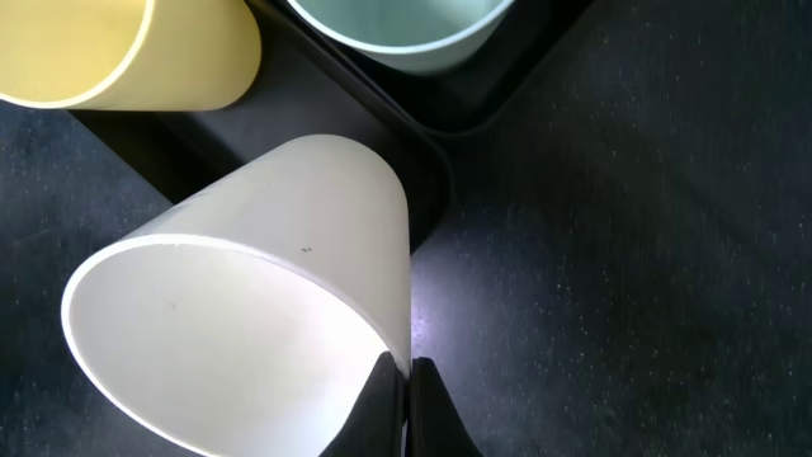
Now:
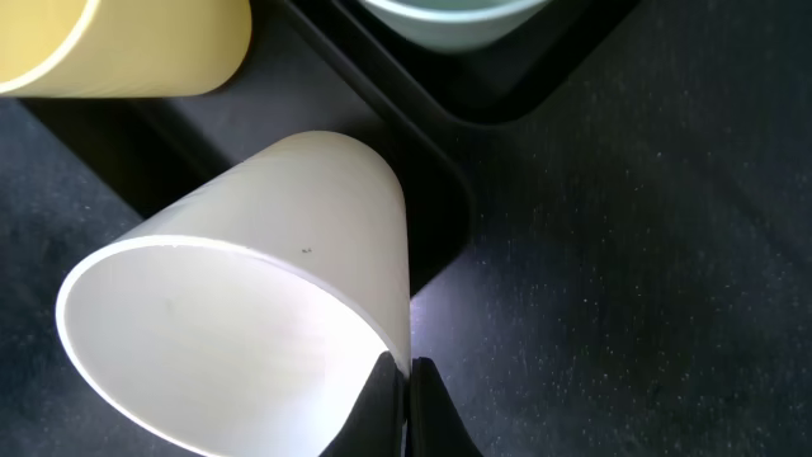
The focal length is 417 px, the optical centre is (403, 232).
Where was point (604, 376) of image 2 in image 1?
[581, 355]
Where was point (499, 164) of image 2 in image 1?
[474, 167]
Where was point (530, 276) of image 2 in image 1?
[508, 265]
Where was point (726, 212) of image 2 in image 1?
[678, 202]
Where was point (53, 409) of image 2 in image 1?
[94, 399]
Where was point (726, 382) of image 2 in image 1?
[692, 357]
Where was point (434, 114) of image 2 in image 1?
[416, 127]
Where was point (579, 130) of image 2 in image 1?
[542, 134]
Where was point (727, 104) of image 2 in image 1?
[669, 107]
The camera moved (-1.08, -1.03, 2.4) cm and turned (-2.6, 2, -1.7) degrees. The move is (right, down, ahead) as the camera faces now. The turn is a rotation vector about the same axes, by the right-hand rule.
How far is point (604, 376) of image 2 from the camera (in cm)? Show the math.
Match in image 1: (581, 355)
Lens distortion: small
Corrected for the turn = (581, 355) rotated by (2.6, -2, 1.7) degrees = (559, 338)
Disparity in x = 559 - 604 = -45 px
Pixels from centre = 559 - 403 = 156 px
Depth = (focal length * move right - pixels from centre * move ahead) / disparity = (417 * (-1.08) - 156 * 2.4) / (-45) = (-450.36 - 374.4) / (-45) = -824.76 / (-45) = 18.3 cm
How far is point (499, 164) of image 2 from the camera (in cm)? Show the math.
Match in image 1: (474, 167)
Lens distortion: small
Corrected for the turn = (474, 167) rotated by (2.6, -2, 1.7) degrees = (462, 150)
Disparity in x = 462 - 499 = -37 px
Pixels from centre = 462 - 403 = 59 px
Depth = (focal length * move right - pixels from centre * move ahead) / disparity = (417 * (-1.08) - 59 * 2.4) / (-37) = (-450.36 - 141.6) / (-37) = -591.96 / (-37) = 16.0 cm
